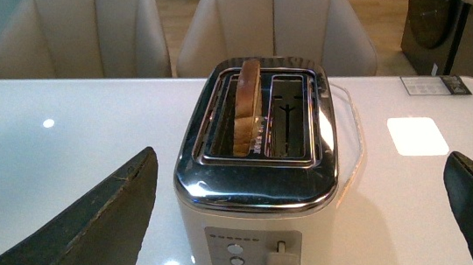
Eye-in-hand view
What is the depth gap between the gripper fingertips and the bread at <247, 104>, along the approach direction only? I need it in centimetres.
around 21.2 cm

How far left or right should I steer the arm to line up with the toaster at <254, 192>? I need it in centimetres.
2.3 cm to the left

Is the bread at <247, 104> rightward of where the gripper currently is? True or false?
false

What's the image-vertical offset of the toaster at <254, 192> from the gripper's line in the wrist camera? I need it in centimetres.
15.3 cm down

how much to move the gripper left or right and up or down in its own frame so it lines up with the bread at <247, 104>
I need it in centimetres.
3.3 cm to the left; 12.1 cm down

